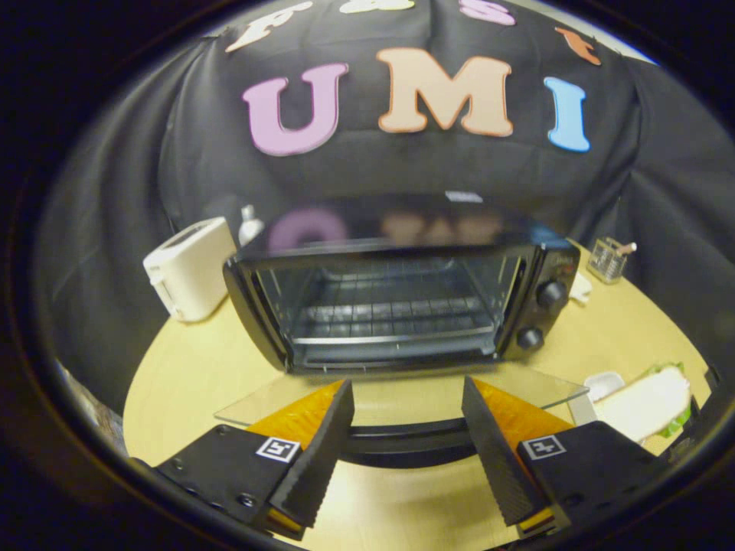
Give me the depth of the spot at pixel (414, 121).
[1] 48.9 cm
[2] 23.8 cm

[1] 48.9 cm

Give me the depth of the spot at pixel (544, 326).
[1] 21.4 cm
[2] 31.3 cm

[1] 21.4 cm

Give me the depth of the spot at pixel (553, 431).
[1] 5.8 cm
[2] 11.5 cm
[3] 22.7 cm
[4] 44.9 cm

[1] 5.8 cm

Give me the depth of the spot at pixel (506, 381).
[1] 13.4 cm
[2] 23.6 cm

[2] 23.6 cm

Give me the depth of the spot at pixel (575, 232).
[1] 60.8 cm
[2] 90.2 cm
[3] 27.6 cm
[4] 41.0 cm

[1] 60.8 cm

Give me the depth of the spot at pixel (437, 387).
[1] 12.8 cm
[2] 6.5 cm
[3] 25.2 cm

[3] 25.2 cm

